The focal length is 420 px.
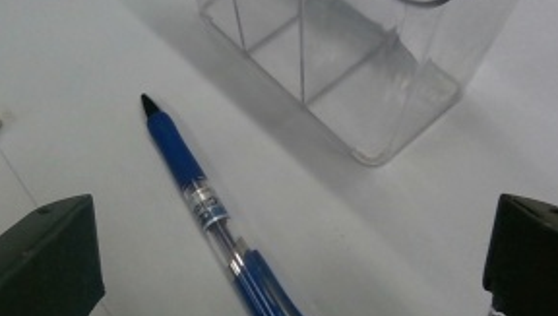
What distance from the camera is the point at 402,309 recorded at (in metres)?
0.151

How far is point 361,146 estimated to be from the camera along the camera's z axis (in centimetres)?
17.6

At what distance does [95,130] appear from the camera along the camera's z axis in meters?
0.195

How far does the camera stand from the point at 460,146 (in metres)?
0.180

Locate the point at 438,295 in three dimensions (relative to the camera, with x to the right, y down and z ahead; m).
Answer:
(0.058, 0.050, 0.153)

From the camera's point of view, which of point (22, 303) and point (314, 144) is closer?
point (22, 303)

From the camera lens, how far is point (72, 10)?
232mm

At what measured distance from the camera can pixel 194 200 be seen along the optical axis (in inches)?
6.59

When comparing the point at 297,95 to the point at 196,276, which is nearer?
the point at 196,276

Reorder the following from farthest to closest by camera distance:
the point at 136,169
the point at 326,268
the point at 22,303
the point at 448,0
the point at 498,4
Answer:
the point at 136,169
the point at 326,268
the point at 498,4
the point at 448,0
the point at 22,303

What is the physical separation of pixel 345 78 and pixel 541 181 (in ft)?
0.303

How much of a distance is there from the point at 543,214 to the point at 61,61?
0.220 m

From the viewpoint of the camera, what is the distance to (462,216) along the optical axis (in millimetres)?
166

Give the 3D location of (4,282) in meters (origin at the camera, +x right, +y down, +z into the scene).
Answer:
(-0.040, 0.018, 0.058)

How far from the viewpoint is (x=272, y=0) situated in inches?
5.94

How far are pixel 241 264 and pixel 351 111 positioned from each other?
0.229ft

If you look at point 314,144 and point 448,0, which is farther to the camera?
point 314,144

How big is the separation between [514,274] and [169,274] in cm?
12.0

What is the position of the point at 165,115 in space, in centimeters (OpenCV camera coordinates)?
(-5.1, -1.9, 18.6)

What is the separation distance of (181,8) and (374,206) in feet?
0.477

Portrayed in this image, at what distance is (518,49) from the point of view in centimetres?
20.2

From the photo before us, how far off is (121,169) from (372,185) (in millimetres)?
109

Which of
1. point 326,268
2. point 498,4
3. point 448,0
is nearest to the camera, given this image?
point 448,0
